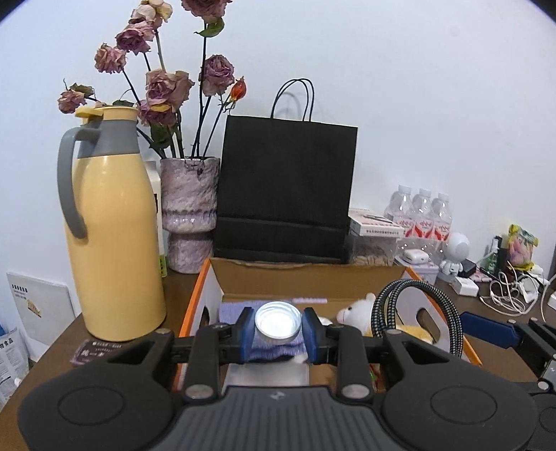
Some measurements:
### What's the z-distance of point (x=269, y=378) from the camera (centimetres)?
22.2 cm.

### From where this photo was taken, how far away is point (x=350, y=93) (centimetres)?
54.5 cm.

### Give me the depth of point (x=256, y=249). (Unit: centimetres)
51.9 cm.

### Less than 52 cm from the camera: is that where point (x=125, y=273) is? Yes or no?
Yes.

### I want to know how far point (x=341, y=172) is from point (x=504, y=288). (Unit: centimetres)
57.1 cm.

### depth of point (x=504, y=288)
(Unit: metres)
0.515 m.

